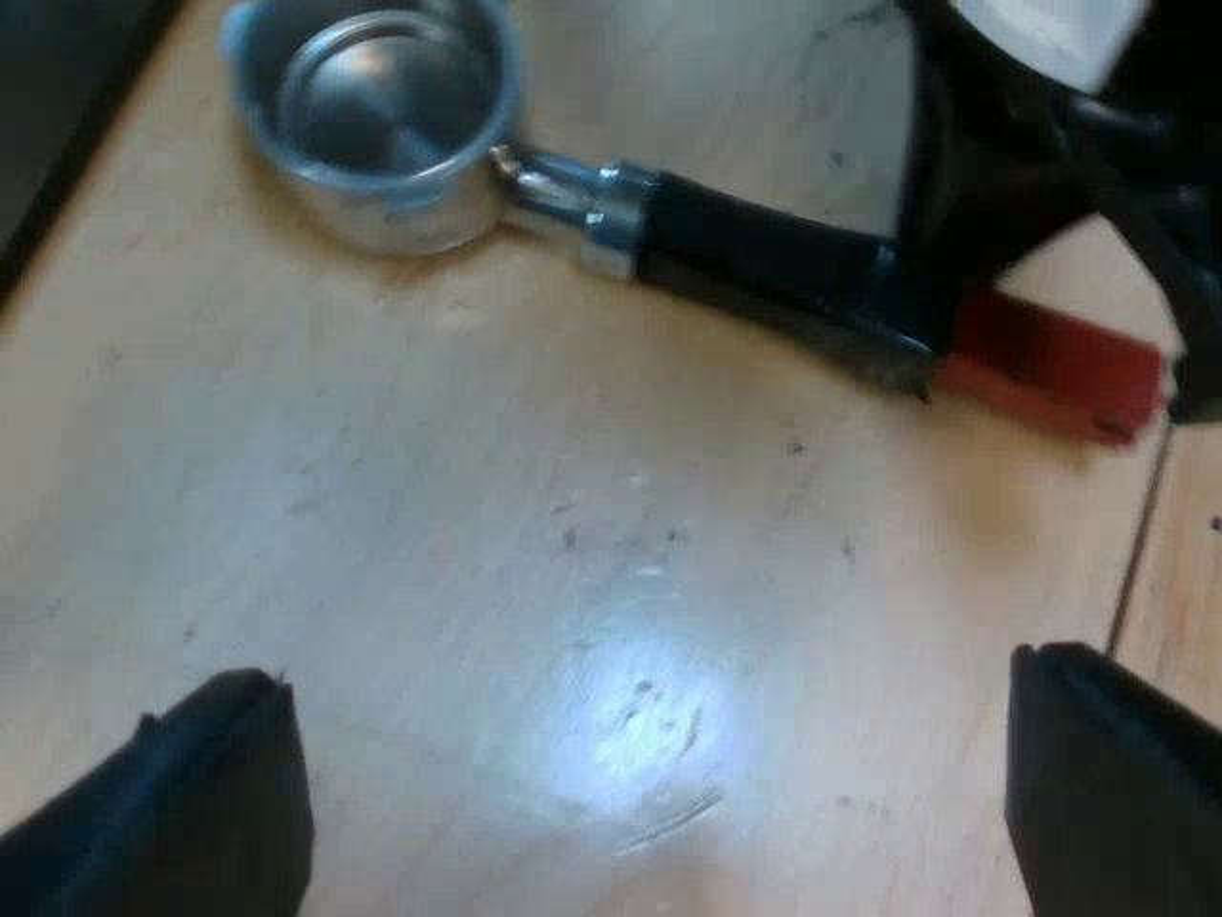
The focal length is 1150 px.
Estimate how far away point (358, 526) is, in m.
0.252
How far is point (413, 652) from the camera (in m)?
0.246
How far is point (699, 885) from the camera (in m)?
0.237
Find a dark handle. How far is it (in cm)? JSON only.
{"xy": [850, 295], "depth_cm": 25.0}
